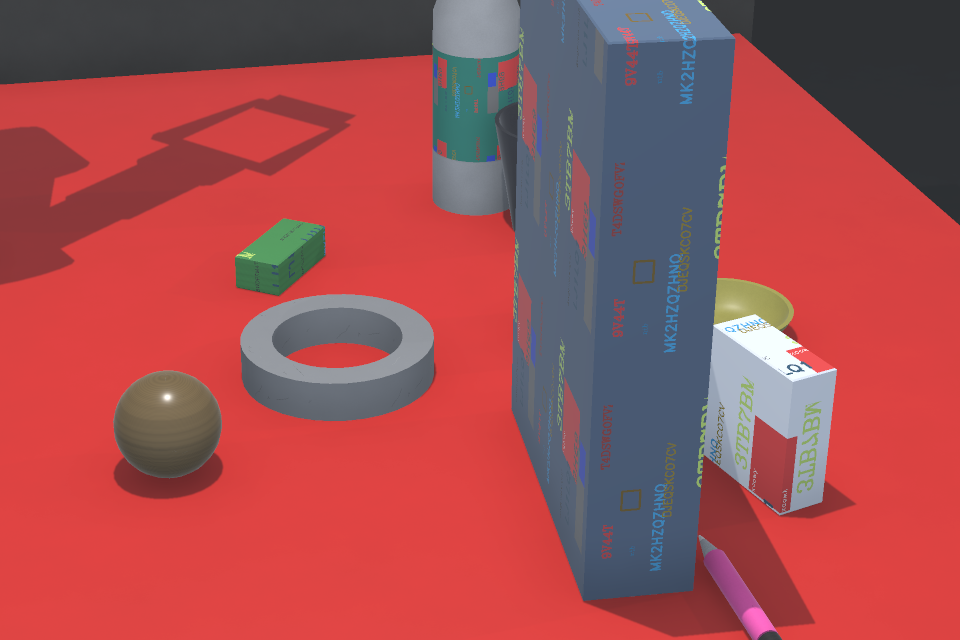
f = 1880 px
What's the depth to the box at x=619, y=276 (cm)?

Roughly 82.9 cm

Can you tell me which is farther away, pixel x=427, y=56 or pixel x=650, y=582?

Pixel x=427, y=56

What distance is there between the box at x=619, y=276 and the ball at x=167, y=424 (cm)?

Roughly 27.2 cm

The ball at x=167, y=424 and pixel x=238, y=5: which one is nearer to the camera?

The ball at x=167, y=424

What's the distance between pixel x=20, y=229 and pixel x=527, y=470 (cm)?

Roughly 45.6 cm

